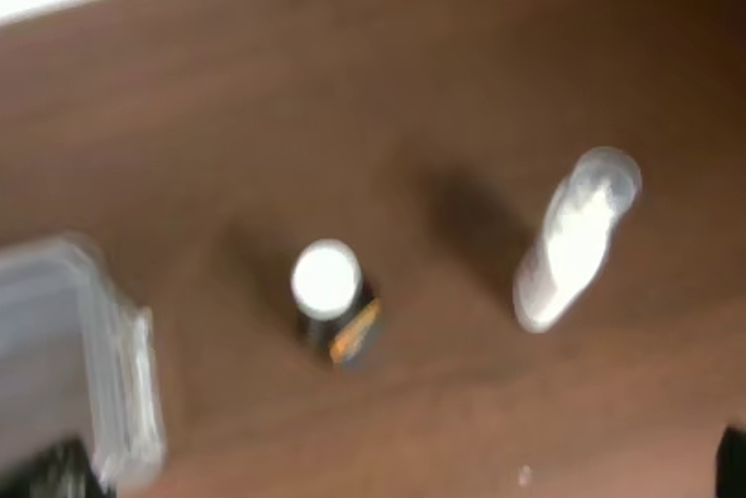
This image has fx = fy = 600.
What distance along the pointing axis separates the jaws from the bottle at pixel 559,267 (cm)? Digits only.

20.6

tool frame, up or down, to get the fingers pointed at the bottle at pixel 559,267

down

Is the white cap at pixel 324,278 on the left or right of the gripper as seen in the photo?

left

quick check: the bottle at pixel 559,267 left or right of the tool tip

right

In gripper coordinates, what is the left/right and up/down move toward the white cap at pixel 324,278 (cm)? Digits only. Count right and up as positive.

-2.8, -6.4

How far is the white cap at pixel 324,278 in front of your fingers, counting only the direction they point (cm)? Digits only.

18.9

